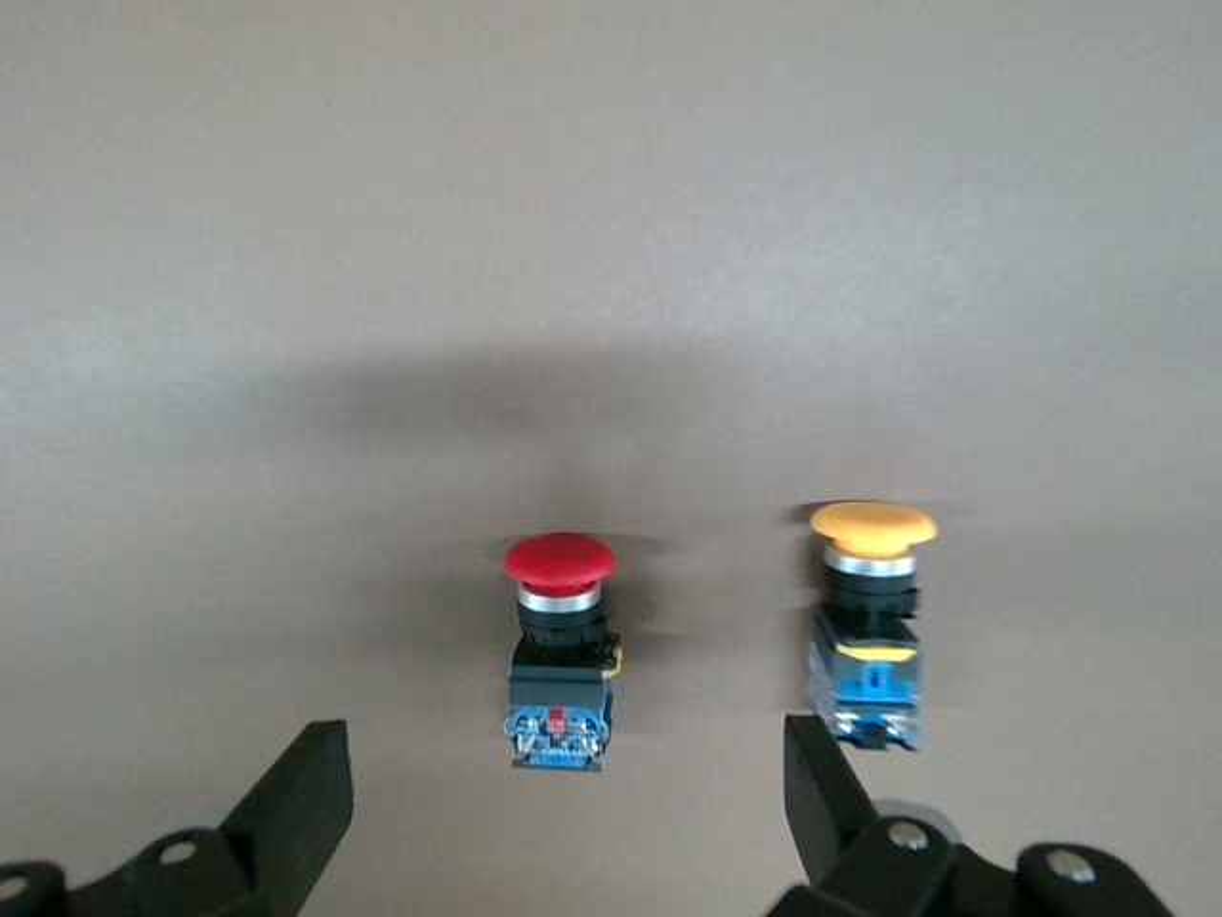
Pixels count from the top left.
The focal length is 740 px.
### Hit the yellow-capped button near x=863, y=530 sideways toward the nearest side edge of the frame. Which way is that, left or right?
right

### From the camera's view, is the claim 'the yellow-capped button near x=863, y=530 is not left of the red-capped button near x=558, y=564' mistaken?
no

